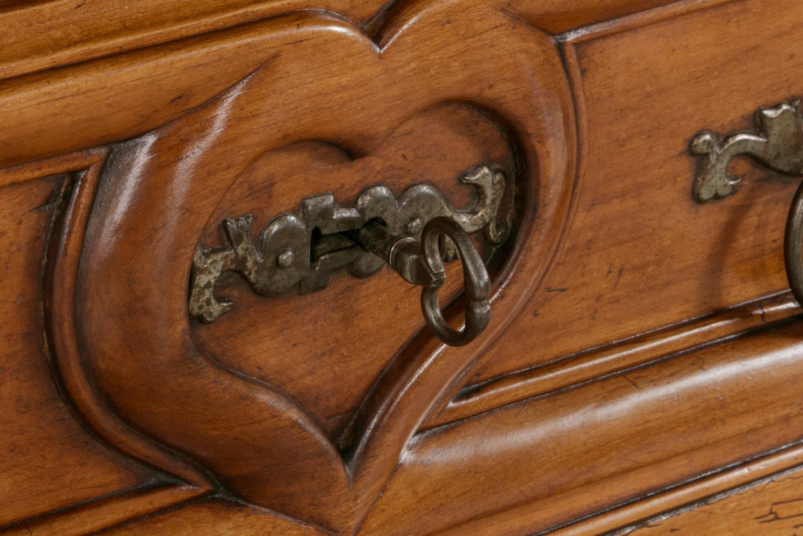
**Estimate the camera's range to the iron hardware near (366, 249).
A: 0.893 m
B: 1.613 m
C: 0.274 m
D: 0.495 m**
A

**What is the depth separation between the carved heart motif near (189, 208) and the spot at (631, 458), the farther of the two?
A: 0.093 m
B: 0.038 m
C: 0.059 m
D: 0.145 m**
D

**distance from the iron hardware near (366, 249) to the carved heart motif near (189, 208)?
A: 0.012 m
B: 0.041 m
C: 0.022 m
D: 0.078 m**
D

**Let me know the depth of the spot at (669, 377).
A: 3.383 m
B: 0.986 m
C: 1.826 m**
B

